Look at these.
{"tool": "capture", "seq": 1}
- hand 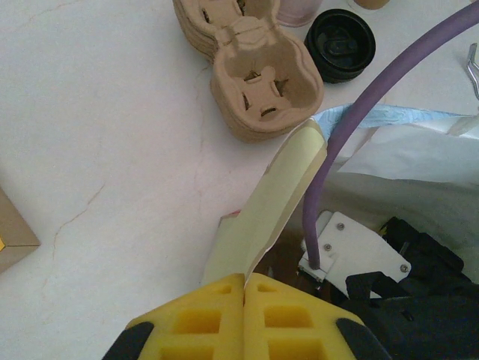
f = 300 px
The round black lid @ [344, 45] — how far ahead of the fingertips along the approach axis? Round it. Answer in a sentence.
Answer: For the fingertips to be even with the round black lid @ [344, 45], the arm must advance 14 inches.
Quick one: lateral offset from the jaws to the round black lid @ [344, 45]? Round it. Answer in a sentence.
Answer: With respect to the gripper tips, the lateral displacement of the round black lid @ [344, 45] is 5 inches to the right.
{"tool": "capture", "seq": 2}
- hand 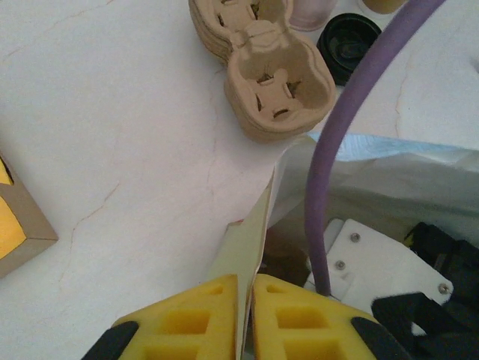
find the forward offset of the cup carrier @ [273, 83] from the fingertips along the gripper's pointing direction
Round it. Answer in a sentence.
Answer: In the pointing direction, the distance still to close between the jaws and the cup carrier @ [273, 83] is 12 inches.
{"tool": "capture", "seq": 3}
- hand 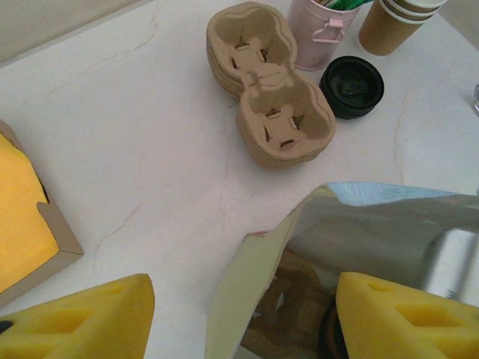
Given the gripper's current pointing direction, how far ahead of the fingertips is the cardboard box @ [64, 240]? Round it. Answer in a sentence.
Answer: Measured along the approach axis, the fingertips are short of the cardboard box @ [64, 240] by 7 inches.
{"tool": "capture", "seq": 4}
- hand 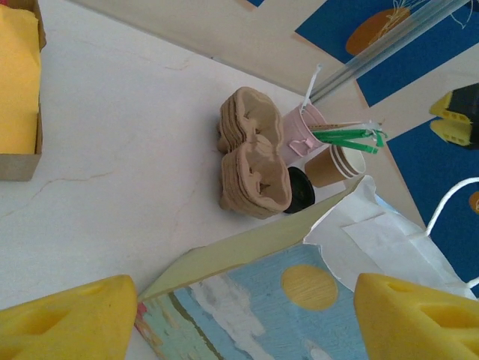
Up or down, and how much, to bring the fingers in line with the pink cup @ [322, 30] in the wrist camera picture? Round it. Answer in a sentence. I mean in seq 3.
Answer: On the wrist cam picture, the pink cup @ [322, 30] is away from where the fingers aim, vertically, by 3 inches up.
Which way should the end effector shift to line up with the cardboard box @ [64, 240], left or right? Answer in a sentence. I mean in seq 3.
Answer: To line up with the cardboard box @ [64, 240], the gripper must shift left.
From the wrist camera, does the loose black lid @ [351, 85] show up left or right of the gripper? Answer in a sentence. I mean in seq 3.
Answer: Measured against the claw, the loose black lid @ [351, 85] lies right.
